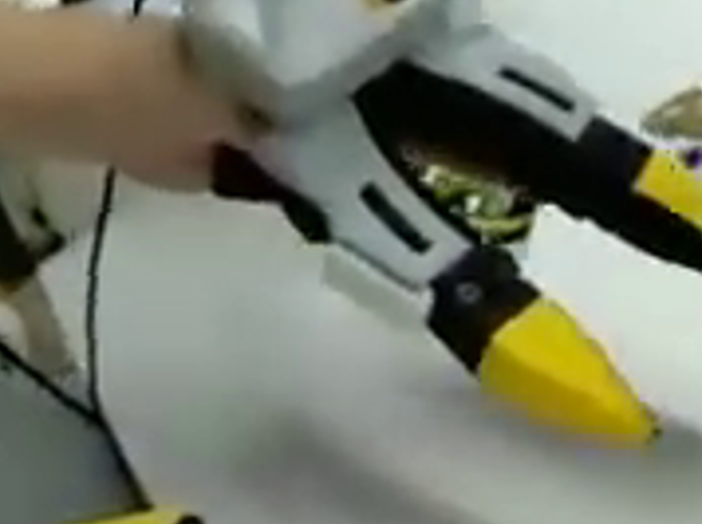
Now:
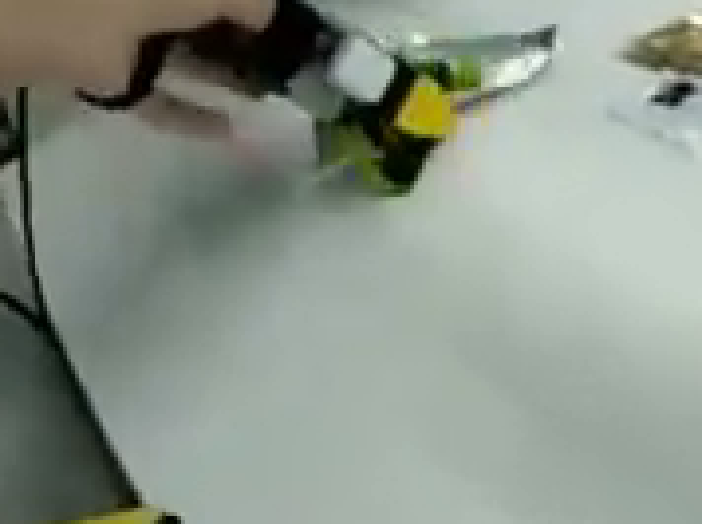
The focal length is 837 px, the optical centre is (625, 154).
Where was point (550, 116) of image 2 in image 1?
hidden
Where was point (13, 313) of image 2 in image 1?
[70, 411]
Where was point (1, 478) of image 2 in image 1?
out of view
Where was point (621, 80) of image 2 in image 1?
hidden
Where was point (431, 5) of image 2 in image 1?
hidden
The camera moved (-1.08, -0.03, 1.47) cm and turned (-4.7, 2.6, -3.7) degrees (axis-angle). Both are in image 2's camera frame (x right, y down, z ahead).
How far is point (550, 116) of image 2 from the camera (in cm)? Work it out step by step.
Same point in image 1: hidden, so can't triangulate
Depth by eye: about 42.8 cm
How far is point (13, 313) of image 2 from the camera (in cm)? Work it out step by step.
Same point in image 1: (70, 411)
Lens distortion: too large to triangulate
Depth by eye: about 35.7 cm
